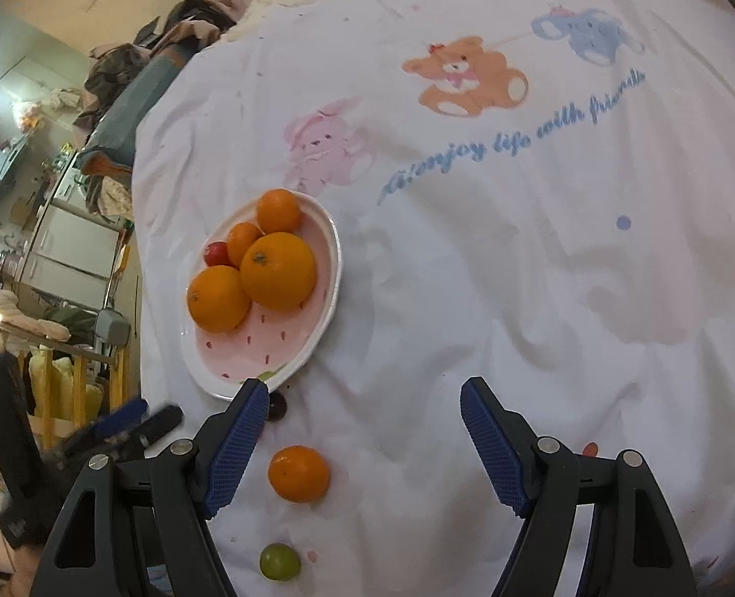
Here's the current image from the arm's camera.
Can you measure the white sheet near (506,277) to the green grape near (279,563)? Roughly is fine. 252 mm
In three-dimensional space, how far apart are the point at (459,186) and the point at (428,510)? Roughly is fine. 210 mm
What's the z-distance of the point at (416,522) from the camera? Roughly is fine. 153 mm
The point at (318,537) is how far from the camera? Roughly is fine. 179 mm
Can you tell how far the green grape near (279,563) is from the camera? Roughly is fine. 163 mm
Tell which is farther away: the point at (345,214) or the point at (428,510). the point at (345,214)
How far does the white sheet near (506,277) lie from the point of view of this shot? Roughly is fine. 180 mm
